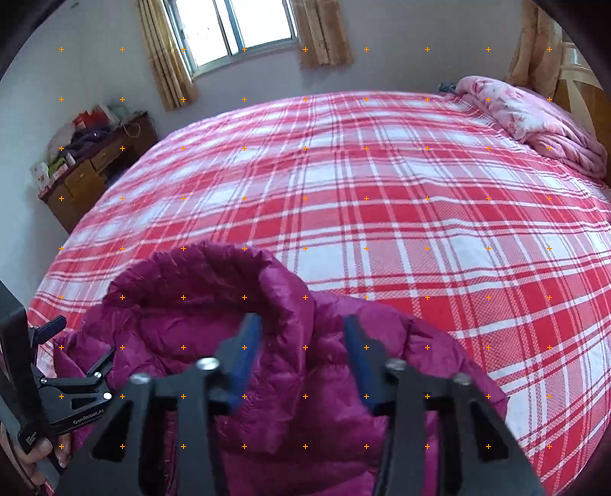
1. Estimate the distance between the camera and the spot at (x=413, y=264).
18.7 cm.
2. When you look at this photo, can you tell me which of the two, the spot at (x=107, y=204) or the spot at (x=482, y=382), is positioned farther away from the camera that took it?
The spot at (x=107, y=204).
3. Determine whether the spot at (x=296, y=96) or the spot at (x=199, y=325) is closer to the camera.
The spot at (x=199, y=325).
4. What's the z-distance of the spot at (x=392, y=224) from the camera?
22.2 cm.
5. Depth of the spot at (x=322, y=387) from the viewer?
11.5 cm.
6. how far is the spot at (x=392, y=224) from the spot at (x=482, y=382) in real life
17.0 cm.
